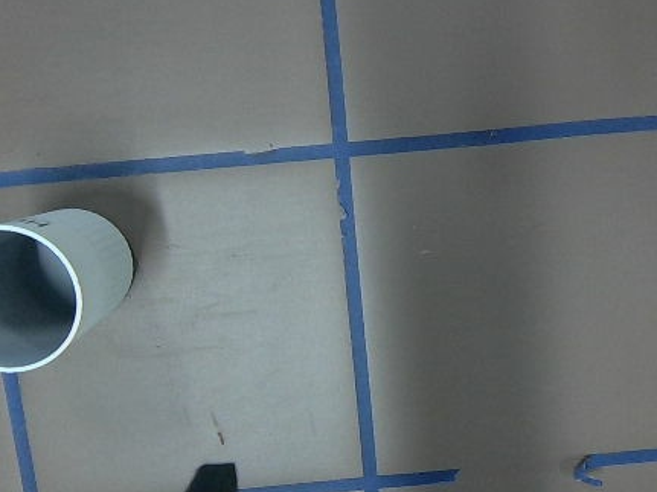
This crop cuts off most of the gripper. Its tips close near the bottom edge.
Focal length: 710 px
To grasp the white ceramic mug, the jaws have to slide left.
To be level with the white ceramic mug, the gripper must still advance 294 millimeters.
